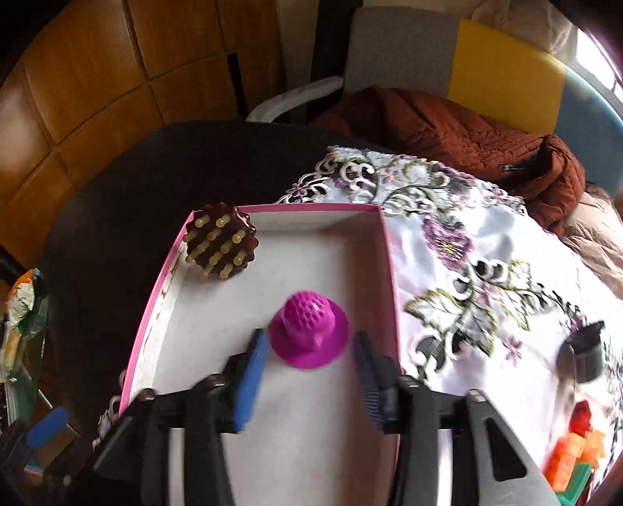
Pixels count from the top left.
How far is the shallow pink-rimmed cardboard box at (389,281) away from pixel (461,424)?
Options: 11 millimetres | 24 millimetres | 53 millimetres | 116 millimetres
116 millimetres
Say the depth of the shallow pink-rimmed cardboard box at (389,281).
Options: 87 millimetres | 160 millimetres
160 millimetres
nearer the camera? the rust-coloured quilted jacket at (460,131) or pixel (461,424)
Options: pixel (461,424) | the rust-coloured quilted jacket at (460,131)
pixel (461,424)
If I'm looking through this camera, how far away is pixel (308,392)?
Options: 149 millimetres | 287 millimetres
149 millimetres
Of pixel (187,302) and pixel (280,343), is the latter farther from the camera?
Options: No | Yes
No
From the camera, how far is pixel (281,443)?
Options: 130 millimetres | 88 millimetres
130 millimetres
